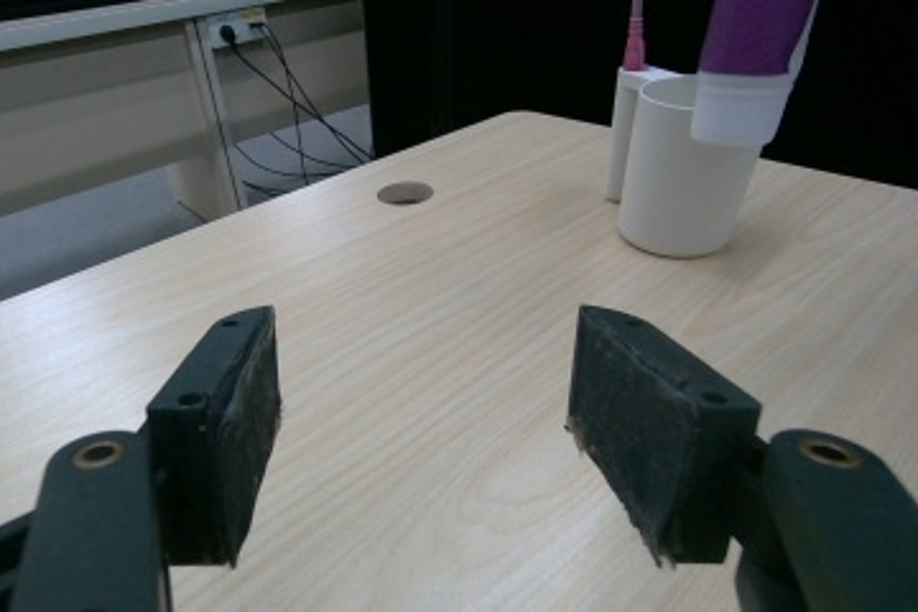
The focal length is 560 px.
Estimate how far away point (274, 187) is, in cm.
207.4
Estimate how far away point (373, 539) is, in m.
0.216
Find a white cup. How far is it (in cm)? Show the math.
Pixel: (687, 174)
Opposite edges: (629, 156), (747, 180)
Size in the image = √((747 − 629)² + (180 − 156)²) = 120 px
Actual size ≈ 6.9 cm
Distance from the camera = focal length × actual size / size in the image = 560 × 6.9 / 120 = 32.2 cm
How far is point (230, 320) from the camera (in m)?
0.098
